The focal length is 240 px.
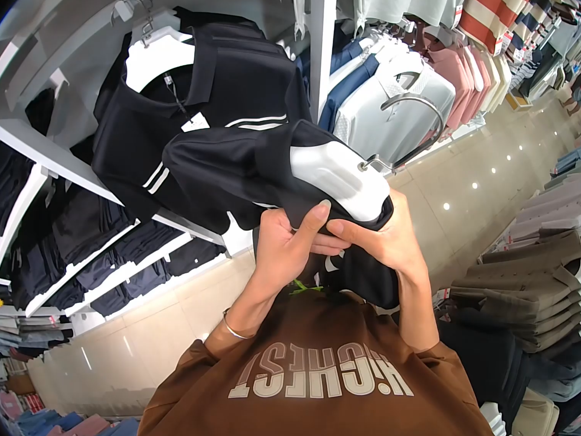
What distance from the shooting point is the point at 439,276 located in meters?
1.277

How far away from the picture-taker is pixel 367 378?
0.189m

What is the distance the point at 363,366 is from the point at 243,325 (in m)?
0.162

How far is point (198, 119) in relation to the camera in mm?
396

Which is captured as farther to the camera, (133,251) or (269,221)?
(133,251)

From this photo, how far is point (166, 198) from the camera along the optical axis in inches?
20.79

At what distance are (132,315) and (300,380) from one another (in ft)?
5.986

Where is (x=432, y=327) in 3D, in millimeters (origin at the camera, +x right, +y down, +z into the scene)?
(206, 160, 270)

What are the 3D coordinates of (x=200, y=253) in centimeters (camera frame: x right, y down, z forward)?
(-53.5, 21.0, 131.9)

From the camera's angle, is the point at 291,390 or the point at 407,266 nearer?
the point at 291,390

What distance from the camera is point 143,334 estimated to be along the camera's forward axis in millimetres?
1405

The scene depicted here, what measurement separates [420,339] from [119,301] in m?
1.763

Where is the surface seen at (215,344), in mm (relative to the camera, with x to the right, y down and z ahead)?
(-112, 186, 299)

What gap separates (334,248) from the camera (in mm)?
254

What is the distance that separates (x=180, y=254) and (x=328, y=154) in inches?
52.04

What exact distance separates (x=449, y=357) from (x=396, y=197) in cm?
28.4

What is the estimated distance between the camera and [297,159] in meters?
0.239

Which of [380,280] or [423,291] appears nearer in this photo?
[423,291]

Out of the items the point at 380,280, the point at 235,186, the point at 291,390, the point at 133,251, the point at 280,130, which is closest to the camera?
the point at 291,390

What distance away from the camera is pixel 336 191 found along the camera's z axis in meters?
0.247

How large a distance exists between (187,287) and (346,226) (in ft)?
4.724

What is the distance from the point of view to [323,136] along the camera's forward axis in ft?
0.786

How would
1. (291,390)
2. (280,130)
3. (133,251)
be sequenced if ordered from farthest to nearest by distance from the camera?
(133,251) > (280,130) > (291,390)
